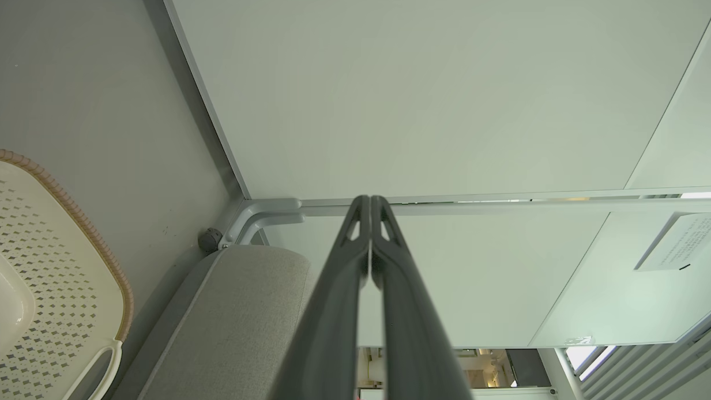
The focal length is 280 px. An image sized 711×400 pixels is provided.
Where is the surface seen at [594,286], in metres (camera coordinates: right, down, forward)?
(0.970, 0.353, 1.106)

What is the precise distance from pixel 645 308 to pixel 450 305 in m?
0.88

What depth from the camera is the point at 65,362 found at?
35.2 centimetres

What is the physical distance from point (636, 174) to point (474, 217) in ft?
1.49

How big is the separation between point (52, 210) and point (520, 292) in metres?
1.38

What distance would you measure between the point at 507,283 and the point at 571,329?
1.888 ft

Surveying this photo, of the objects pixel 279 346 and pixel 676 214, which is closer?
pixel 279 346

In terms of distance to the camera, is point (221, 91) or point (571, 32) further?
point (221, 91)

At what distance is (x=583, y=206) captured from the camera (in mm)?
835

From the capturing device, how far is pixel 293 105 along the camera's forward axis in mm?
703

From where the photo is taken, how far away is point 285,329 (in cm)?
54.9

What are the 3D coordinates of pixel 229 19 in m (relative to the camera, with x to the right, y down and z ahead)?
(-0.269, -0.385, 0.586)

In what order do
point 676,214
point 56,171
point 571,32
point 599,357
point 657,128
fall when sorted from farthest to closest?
point 599,357 > point 676,214 > point 657,128 > point 571,32 > point 56,171

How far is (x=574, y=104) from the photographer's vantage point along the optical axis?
64.0 cm

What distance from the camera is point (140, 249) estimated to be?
0.60 meters

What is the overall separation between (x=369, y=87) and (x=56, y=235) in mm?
604

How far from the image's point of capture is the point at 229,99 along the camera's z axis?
0.70 meters

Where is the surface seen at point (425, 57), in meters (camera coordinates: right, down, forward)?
(0.155, -0.314, 0.608)

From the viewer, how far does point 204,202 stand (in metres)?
0.81

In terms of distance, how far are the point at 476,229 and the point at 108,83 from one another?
40.22 inches

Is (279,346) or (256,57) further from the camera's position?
(256,57)

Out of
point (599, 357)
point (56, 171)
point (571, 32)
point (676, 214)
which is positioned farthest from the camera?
point (599, 357)

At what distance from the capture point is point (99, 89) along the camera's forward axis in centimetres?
50.5
